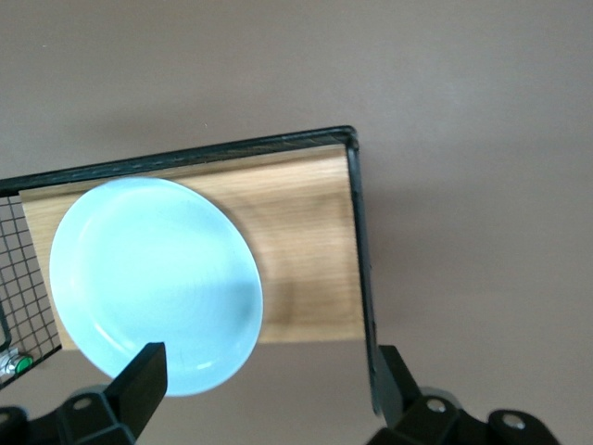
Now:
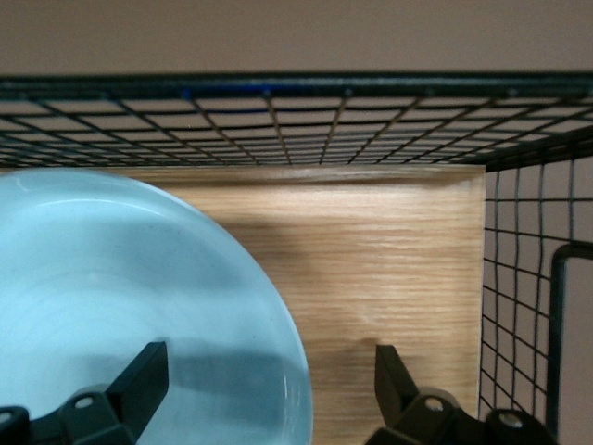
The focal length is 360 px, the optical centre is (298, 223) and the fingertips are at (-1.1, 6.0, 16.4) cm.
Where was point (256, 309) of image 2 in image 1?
[232, 244]
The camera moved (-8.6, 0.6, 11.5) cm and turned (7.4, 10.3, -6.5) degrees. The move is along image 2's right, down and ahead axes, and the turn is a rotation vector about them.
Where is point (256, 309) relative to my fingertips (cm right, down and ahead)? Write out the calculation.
Same point in image 1: (232, 244)
Lens distortion: small
With the camera's turn undone = (232, 244) rotated by (-7.4, -10.3, 6.5) degrees = (156, 282)
Disparity in x = 156 − 256 = -100 px
Pixels from centre = 156 − 298 = -142 px
Depth = (focal length × move right − pixels from centre × move ahead) ÷ disparity = (360 × (-8.6) − (-142) × 11.5) ÷ (-100) = (-3096 − (-1633)) ÷ (-100) = -1463 ÷ (-100) = 14.6 cm
Right of the camera = (x − centre x) × depth ÷ focal length = (256 − 298) × 14.6 ÷ 360 = -1.7 cm
Down from the camera = (y − centre y) × depth ÷ focal length = (309 − 223) × 14.6 ÷ 360 = 3.5 cm
From the fingertips = (right, down, depth) − fingertips = (-1.7, 3.5, 14.6) − (-1.1, 6.0, 16.4) = (-0.6, -2.5, -1.8) cm
Is that point where the fingertips would close? no
